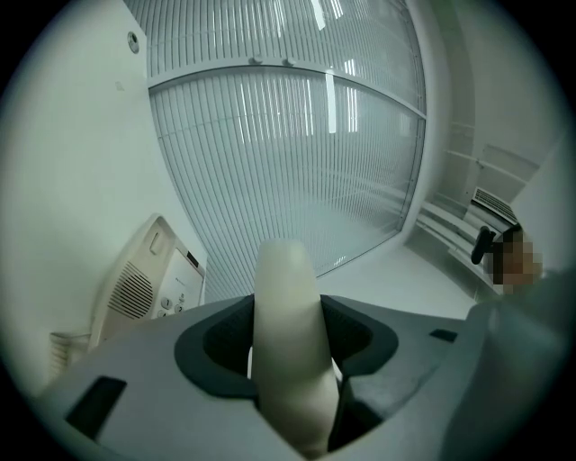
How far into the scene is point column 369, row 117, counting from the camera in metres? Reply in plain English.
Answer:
Roughly 0.520 metres.
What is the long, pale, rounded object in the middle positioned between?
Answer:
It is between two black, curved gripper parts.
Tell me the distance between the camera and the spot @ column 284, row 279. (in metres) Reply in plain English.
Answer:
0.099 metres, roughly.
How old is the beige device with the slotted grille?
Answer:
The photo can't tell us.
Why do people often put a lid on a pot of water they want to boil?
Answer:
The lid traps heat, so the water boils sooner.
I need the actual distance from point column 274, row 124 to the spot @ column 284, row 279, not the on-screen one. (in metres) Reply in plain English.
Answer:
They're about 0.528 metres apart.
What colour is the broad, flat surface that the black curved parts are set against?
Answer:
Grey
